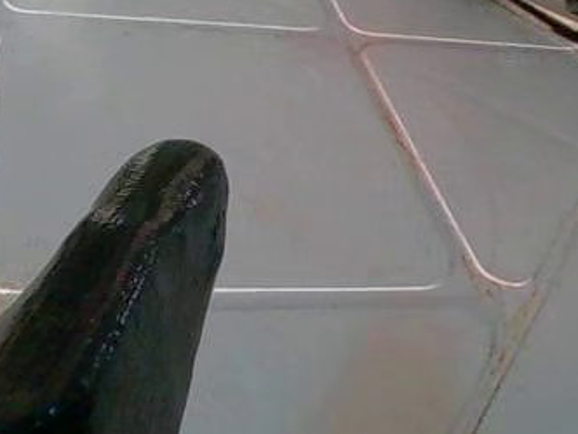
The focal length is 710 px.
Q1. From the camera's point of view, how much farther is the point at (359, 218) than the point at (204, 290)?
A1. Around 7.1 centimeters

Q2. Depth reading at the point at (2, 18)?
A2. Around 21.8 centimeters

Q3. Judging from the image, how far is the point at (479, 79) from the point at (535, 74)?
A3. Around 2.0 centimeters

